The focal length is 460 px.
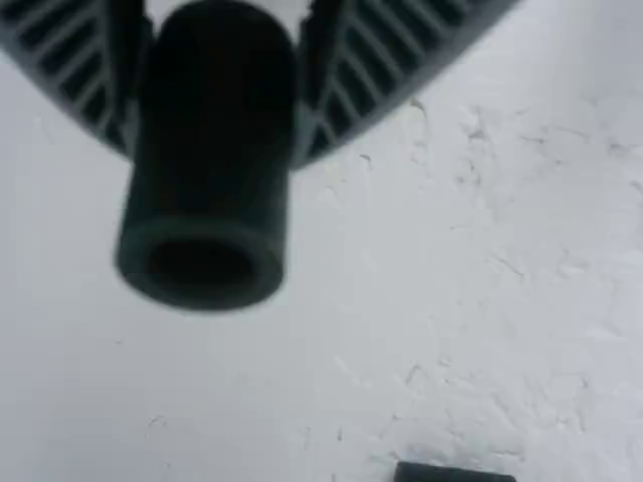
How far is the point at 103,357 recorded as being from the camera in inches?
10.46

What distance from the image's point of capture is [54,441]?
10.22 inches

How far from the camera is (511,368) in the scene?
0.852 feet

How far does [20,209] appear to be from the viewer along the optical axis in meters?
0.276

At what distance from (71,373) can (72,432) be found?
0.033 metres

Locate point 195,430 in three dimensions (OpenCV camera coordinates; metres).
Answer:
(-0.067, 0.110, 0.257)

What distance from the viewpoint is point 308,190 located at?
0.901ft

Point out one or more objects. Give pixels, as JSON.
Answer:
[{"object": "black sleeve", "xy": [207, 171]}]

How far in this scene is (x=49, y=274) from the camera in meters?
0.272

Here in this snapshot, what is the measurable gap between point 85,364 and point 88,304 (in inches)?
1.34

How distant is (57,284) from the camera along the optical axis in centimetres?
27.1

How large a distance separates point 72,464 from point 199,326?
0.103m

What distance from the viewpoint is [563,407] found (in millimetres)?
257

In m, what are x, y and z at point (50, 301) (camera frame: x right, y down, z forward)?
(-0.156, 0.040, 0.270)

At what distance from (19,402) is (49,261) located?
0.267 ft
